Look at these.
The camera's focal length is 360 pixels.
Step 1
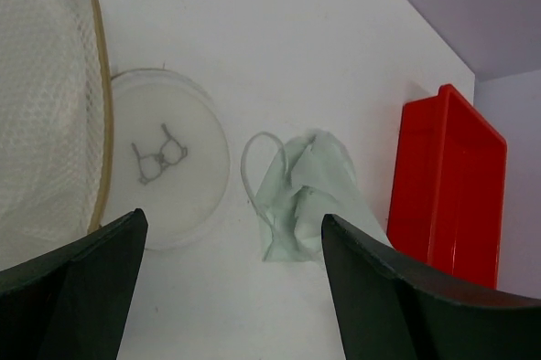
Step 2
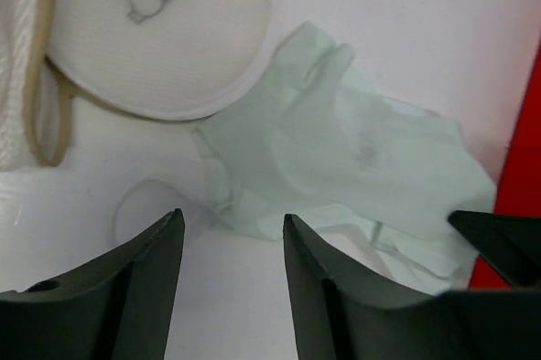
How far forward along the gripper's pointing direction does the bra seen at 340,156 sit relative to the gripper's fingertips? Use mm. Along the tool axis, the bra seen at 340,156 sits beyond the tool tip by 127 millimetres.
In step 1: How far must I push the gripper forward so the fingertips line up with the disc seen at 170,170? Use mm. Counting only the direction the gripper points, the disc seen at 170,170 is ahead of the jaw tips by 135 millimetres.
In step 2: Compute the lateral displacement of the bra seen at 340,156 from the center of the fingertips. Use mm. The horizontal offset in the image from the tool tip to the bra seen at 340,156 is 84 millimetres right.
